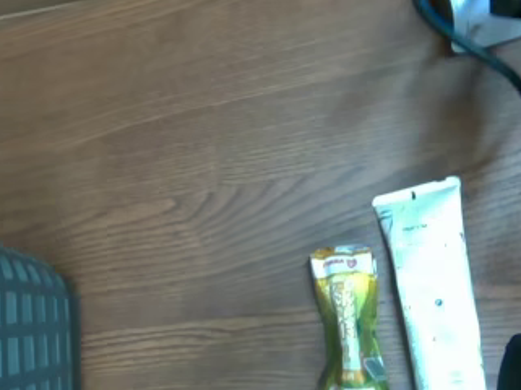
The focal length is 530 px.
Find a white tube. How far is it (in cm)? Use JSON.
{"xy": [417, 210], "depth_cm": 44.4}
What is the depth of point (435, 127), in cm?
48.6
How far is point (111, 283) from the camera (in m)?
0.532
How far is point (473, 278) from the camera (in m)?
0.449
